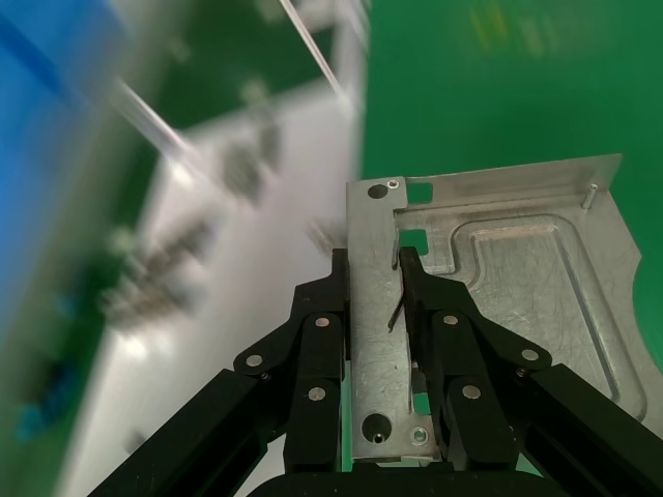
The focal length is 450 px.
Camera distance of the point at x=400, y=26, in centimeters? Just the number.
55.5
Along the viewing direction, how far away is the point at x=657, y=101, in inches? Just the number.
14.4
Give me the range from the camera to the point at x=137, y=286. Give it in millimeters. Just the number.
534
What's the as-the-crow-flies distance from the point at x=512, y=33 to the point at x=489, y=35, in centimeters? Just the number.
2.4
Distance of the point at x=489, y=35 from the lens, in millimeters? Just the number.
483
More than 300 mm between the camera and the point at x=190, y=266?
yes
